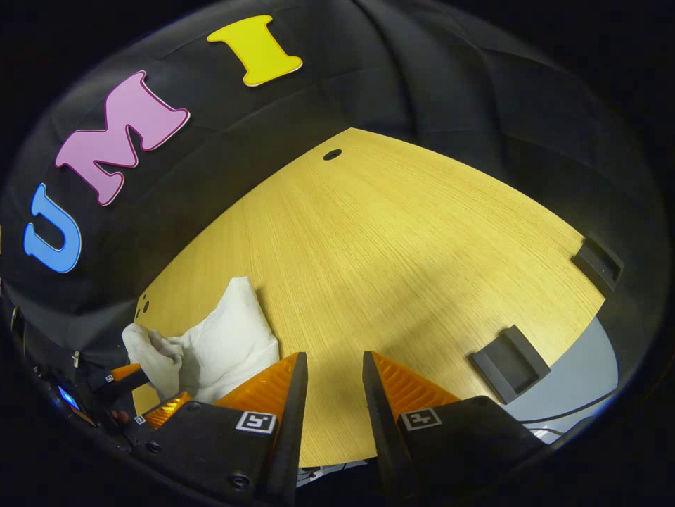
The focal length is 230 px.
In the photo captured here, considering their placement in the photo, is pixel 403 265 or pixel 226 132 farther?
pixel 226 132

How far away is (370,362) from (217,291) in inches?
16.45

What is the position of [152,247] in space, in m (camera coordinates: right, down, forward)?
(-0.664, -0.030, 0.609)

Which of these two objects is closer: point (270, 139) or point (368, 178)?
point (368, 178)

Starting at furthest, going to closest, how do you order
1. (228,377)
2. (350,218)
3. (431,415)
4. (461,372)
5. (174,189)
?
(174,189), (350,218), (228,377), (461,372), (431,415)

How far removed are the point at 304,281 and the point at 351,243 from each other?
0.313ft

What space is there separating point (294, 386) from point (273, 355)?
0.630 ft

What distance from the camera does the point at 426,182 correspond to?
1.110ft

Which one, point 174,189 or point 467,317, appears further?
point 174,189

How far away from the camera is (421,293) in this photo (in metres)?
0.23

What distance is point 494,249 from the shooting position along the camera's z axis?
21.5 cm

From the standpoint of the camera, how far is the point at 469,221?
0.836 feet

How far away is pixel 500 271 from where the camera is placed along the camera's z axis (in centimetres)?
19.8

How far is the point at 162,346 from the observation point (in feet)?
0.89

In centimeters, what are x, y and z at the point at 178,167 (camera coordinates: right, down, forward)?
(-46.3, -29.1, 49.5)

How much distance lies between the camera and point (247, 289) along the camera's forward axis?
33.0 cm

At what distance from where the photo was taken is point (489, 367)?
0.444ft

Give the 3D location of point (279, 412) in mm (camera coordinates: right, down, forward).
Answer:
(-25, 79, 72)

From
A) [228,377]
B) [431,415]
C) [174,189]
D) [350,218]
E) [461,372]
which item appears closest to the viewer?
[431,415]

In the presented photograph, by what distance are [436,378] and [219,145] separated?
2.448 ft

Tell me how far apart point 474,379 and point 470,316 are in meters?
0.07

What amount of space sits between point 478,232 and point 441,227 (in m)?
0.05

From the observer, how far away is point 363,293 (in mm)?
273
